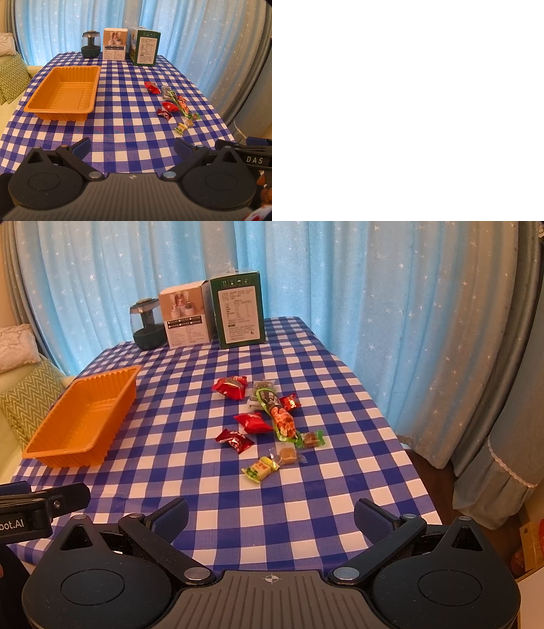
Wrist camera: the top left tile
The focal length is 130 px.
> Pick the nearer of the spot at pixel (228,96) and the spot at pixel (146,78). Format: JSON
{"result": "spot at pixel (146,78)"}
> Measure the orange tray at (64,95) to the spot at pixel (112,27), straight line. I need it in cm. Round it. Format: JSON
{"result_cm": 76}
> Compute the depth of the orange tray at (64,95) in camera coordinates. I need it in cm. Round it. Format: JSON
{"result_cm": 42}
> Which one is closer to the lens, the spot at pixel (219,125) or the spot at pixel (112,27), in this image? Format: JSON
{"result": "spot at pixel (219,125)"}
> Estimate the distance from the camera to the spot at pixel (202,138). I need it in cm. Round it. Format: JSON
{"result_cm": 35}
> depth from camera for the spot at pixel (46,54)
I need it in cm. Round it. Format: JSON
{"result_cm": 101}
